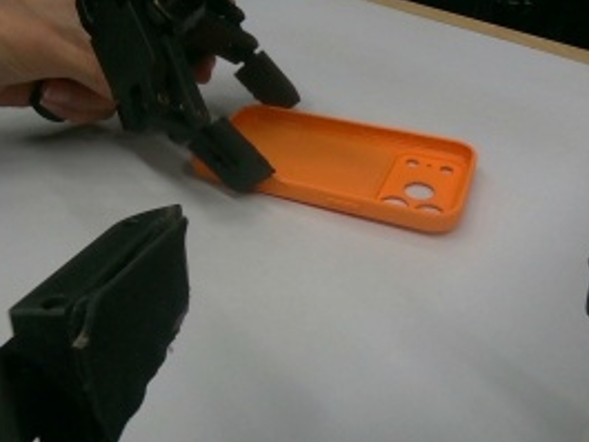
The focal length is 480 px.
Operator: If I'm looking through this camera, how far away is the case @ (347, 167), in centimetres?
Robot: 28.0 centimetres
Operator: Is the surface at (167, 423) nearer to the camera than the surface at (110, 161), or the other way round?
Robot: the surface at (167, 423)
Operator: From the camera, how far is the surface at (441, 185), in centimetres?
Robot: 26.2 centimetres
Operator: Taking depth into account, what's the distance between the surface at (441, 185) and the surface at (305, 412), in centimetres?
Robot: 14.8 centimetres
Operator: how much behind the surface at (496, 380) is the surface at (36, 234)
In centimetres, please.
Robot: 7.5 centimetres
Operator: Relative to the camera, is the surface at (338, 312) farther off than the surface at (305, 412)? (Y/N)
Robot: Y
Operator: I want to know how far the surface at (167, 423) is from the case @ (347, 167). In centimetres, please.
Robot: 16.6 centimetres
